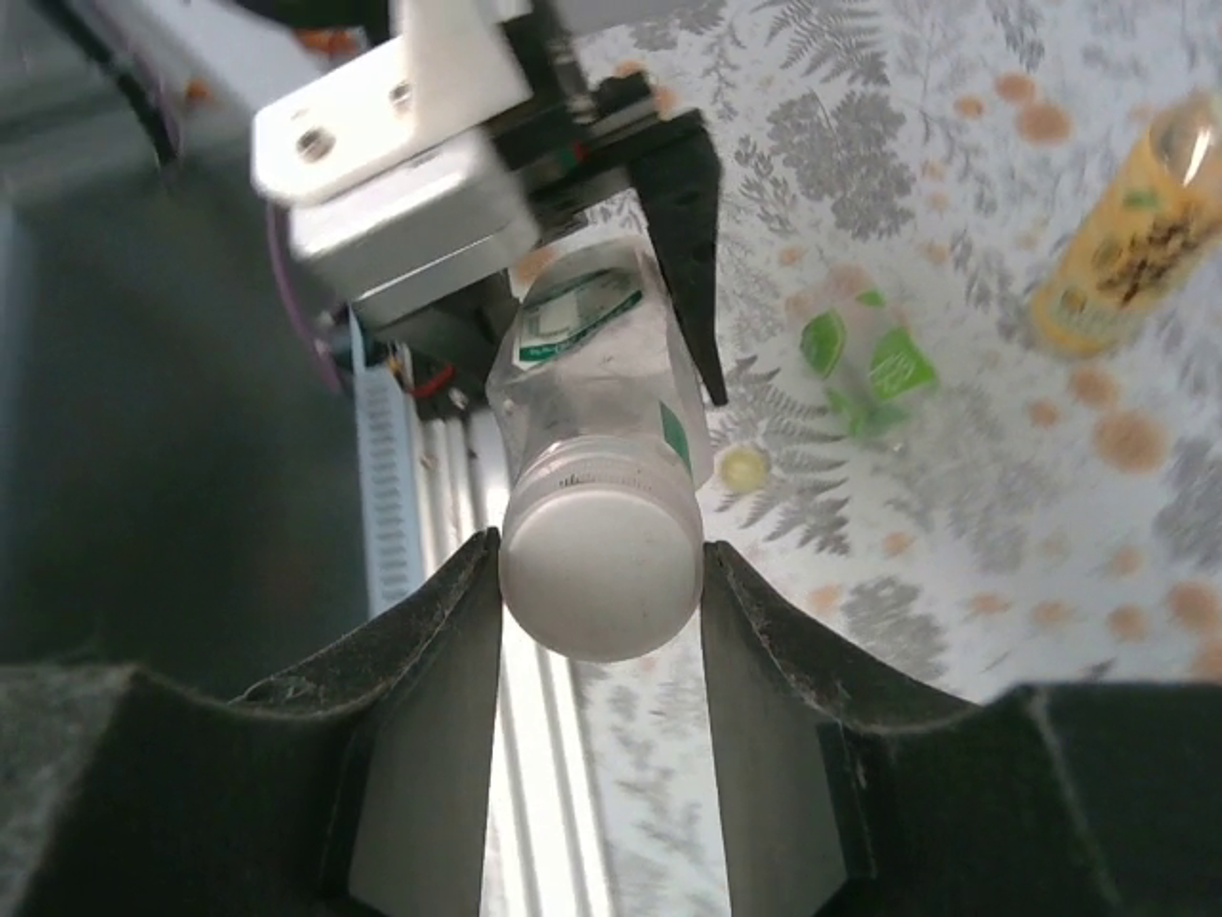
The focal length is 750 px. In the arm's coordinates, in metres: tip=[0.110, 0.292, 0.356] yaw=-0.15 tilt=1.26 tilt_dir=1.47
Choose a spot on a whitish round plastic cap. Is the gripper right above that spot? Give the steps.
Whitish round plastic cap: pixel (604, 533)
Going straight down, the gripper lands at: (606, 552)
Offset right in the picture ≈ 0.002 m
Offset up in the picture ≈ -0.002 m
Picture right, in the arm's axes = (cos(yaw), sin(yaw)) = (cos(-0.15), sin(-0.15)) = (0.989, -0.149)
Picture up, in the arm's axes = (-sin(yaw), cos(yaw)) = (0.149, 0.989)
Move = offset right × picture right + offset up × picture up = 0.002 × (0.989, -0.149) + (-0.002) × (0.149, 0.989) = (0.002, -0.002) m
New position = tip + move = (0.110, 0.292) + (0.002, -0.002) = (0.112, 0.290) m
Distance to move = √(0.002² + (-0.002)²) = 0.003 m
Lined up (within 0.02 m)? 0.003 < 0.02, so yes
